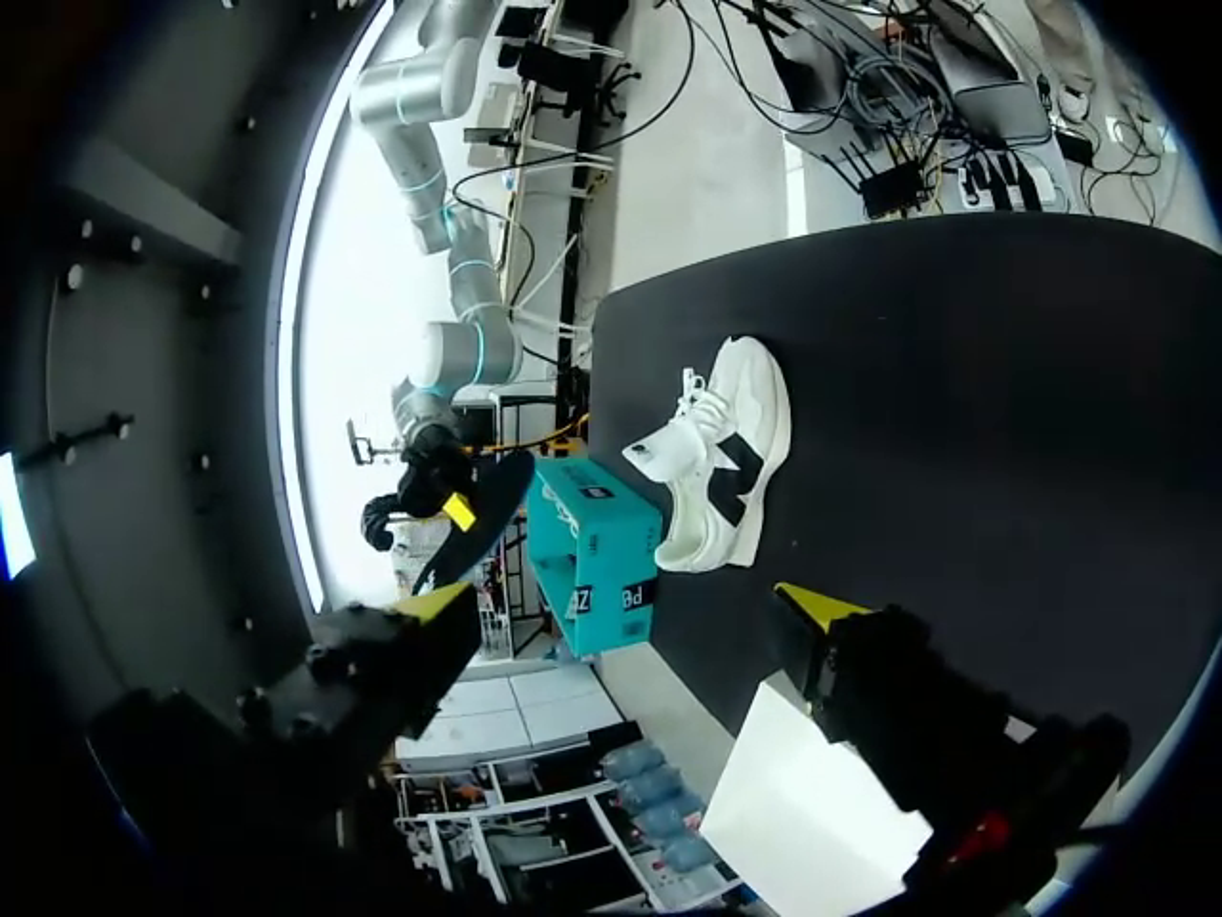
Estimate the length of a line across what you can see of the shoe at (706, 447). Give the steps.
Real span: about 28.4 cm
Edges: (668, 570), (741, 337)
Apparent span = sqrt((741 - 668)^2 + (570 - 337)^2) = 244 px
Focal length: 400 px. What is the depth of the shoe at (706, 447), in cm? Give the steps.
Depth = focal length * real span / apparent span = 400 * 28.4 / 244 = 46.6 cm
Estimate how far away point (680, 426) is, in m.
0.44
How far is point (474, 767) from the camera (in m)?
2.16
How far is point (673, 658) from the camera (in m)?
0.67
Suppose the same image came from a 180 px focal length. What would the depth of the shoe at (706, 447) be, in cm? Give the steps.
Depth = focal length * real span / apparent span = 180 * 28.4 / 244 = 21.0 cm
